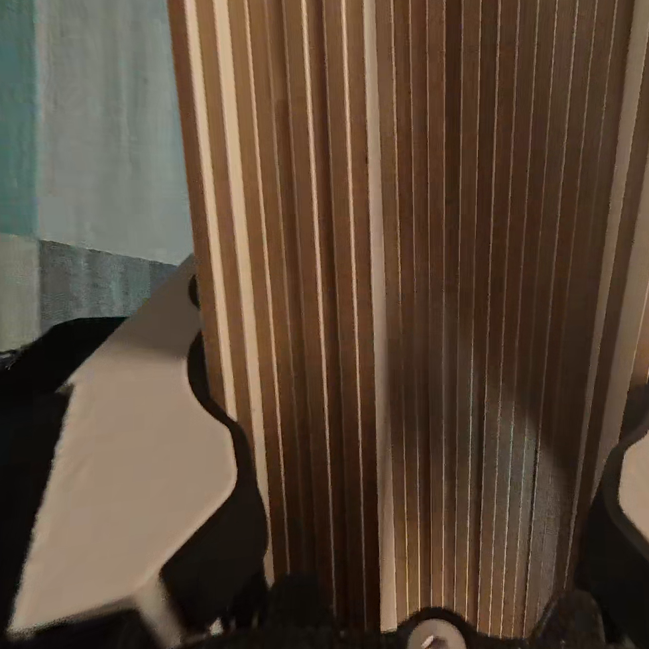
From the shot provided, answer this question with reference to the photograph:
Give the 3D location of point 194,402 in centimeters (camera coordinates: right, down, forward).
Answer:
(-1.9, 1.2, 9.1)

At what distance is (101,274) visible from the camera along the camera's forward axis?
151.6cm

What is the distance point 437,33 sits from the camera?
0.083m

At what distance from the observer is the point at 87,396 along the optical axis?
95mm

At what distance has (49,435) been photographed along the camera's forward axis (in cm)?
8.9

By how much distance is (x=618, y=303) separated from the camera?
8.7 cm

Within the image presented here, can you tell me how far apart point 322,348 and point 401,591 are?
0.061 metres

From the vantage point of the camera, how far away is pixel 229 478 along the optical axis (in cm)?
7.7

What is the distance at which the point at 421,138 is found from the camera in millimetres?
89

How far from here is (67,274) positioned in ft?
4.729

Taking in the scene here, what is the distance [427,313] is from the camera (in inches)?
3.87

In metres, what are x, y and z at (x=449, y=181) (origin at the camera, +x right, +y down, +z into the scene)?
(0.023, -0.025, 0.090)

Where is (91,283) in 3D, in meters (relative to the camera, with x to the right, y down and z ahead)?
(-0.560, -0.109, 1.487)
